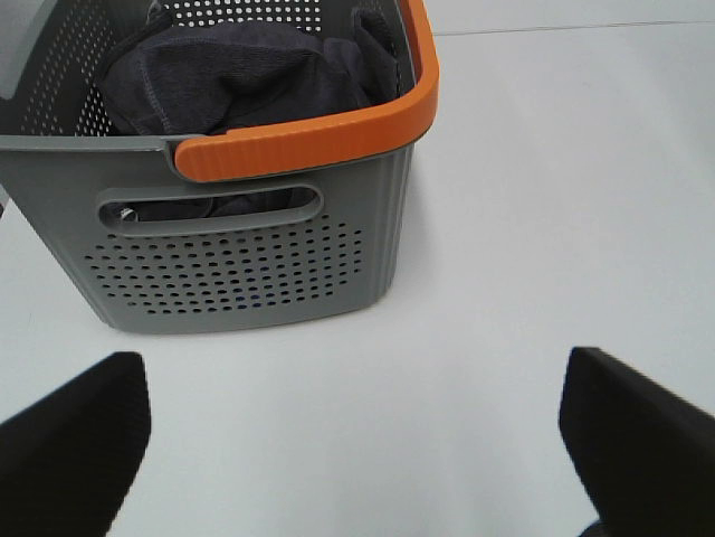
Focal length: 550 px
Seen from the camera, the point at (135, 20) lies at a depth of 0.56 m.
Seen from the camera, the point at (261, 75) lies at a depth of 0.43 m.
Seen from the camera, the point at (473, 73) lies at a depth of 0.65 m.
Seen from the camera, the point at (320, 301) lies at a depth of 0.40 m.
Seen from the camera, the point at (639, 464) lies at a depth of 0.09 m.
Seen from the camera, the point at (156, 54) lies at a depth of 0.42 m.
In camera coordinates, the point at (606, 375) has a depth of 0.10 m.
